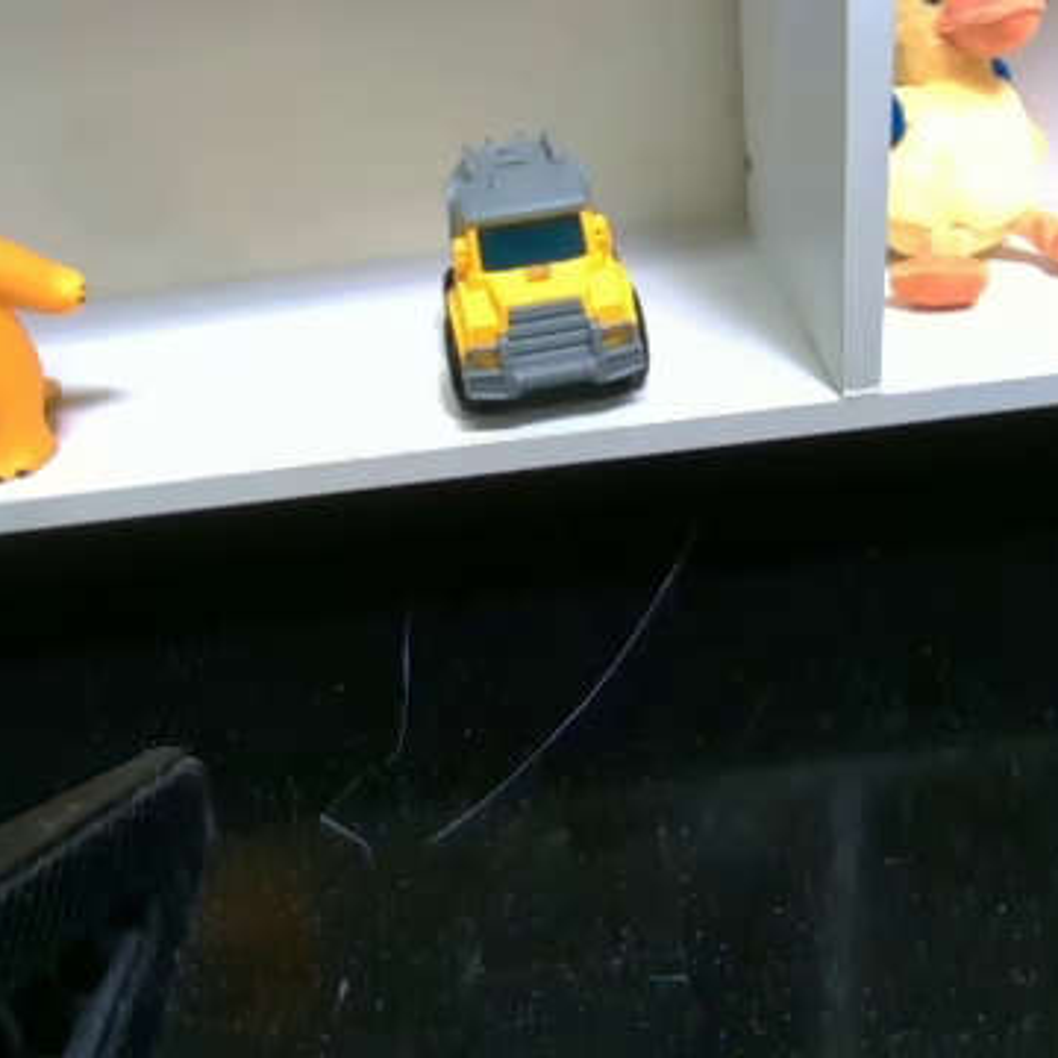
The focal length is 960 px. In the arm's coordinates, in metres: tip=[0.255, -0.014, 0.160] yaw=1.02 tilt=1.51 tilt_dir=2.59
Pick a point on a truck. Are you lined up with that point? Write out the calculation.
Truck: pixel (539, 271)
Where the gripper would land, going straight down: below the picture
Offset right in the picture ≈ -0.033 m
Offset up in the picture ≈ 0.222 m
Picture right, in the arm's axes = (cos(yaw), sin(yaw)) = (cos(1.02), sin(1.02)) = (0.523, 0.852)
Picture up, in the arm's axes = (-sin(yaw), cos(yaw)) = (-0.852, 0.523)
Move = offset right × picture right + offset up × picture up = -0.033 × (0.523, 0.852) + 0.222 × (-0.852, 0.523) = (-0.206, 0.088) m
Target = tip + move = (0.255, -0.014) + (-0.206, 0.088) = (0.049, 0.074) m
Length of the move = √((-0.206)² + 0.088²) = 0.224 m
Lined up (within 0.02 m)? 0.224 ≥ 0.02, so no
